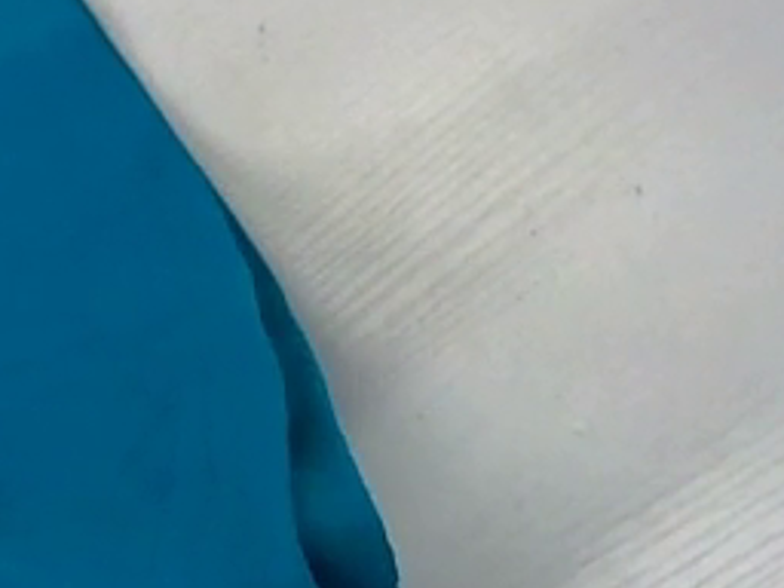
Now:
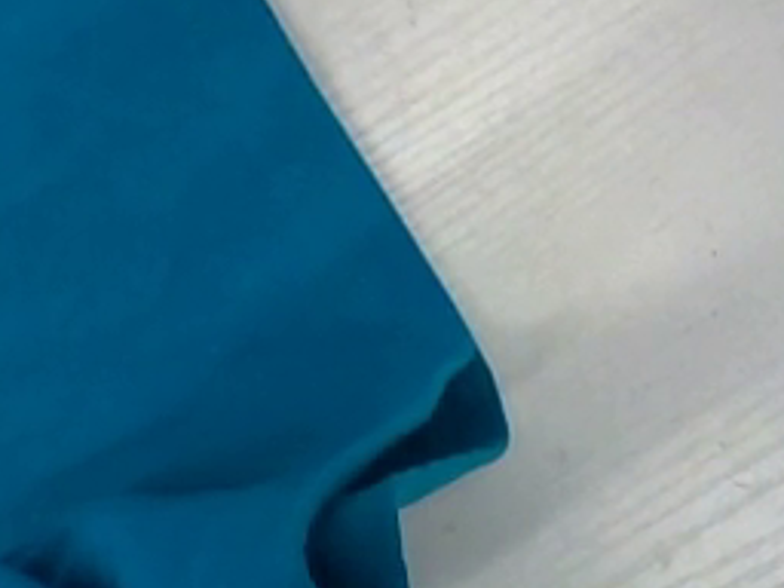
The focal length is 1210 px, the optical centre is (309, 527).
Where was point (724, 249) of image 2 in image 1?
[548, 229]
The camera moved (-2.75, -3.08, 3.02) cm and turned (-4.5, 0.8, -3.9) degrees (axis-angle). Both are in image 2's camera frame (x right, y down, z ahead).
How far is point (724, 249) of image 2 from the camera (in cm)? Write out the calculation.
In image 1: (548, 229)
Lens distortion: small
Without the rotation = (548, 229) rotated by (4.5, -0.8, 3.9) degrees = (559, 144)
Disparity in x = 559 - 724 = -165 px
Pixels from centre = 559 - 309 = 250 px
Depth = (focal length * move right - pixels from centre * move ahead) / disparity = (1210 * (-2.75) - 250 * 3.02) / (-165) = (-3327.5 - 755) / (-165) = -4082.5 / (-165) = 24.7 cm
